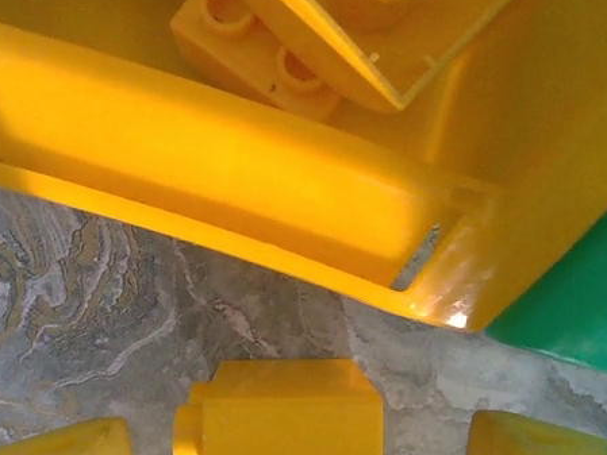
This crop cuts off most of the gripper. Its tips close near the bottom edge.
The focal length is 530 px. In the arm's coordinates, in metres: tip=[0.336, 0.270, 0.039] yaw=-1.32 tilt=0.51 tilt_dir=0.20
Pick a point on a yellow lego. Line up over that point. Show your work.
Yellow lego: pixel (285, 435)
Spot straight below the gripper: (301, 440)
Error right in the picture ≈ -0.003 m
Error up in the picture ≈ 0.004 m
Picture right, in the arm's axes = (cos(yaw), sin(yaw)) = (cos(-1.32), sin(-1.32)) = (0.248, -0.969)
Picture up, in the arm's axes = (-sin(yaw), cos(yaw)) = (0.969, 0.248)
Move = error right × picture right + error up × picture up = -0.003 × (0.248, -0.969) + 0.004 × (0.969, 0.248) = (0.003, 0.004) m
Target = tip + move = (0.336, 0.270) + (0.003, 0.004) = (0.339, 0.274) m
Distance to move = √(0.003² + 0.004²) = 0.005 m
Already lined up (within 0.02 m)? 0.005 < 0.02, so yes
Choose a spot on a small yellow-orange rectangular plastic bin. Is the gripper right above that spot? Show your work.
Small yellow-orange rectangular plastic bin: pixel (20, 70)
Spot straight below the gripper: (301, 440)
Error right in the picture ≈ -0.036 m
Error up in the picture ≈ 0.057 m
Picture right, in the arm's axes = (cos(yaw), sin(yaw)) = (cos(-1.32), sin(-1.32)) = (0.248, -0.969)
Picture up, in the arm's axes = (-sin(yaw), cos(yaw)) = (0.969, 0.248)
Move = error right × picture right + error up × picture up = -0.036 × (0.248, -0.969) + 0.057 × (0.969, 0.248) = (0.046, 0.049) m
Target = tip + move = (0.336, 0.270) + (0.046, 0.049) = (0.382, 0.319) m
Distance to move = √(0.046² + 0.049²) = 0.067 m
Lined up (within 0.02 m)? 0.067 ≥ 0.02, so no
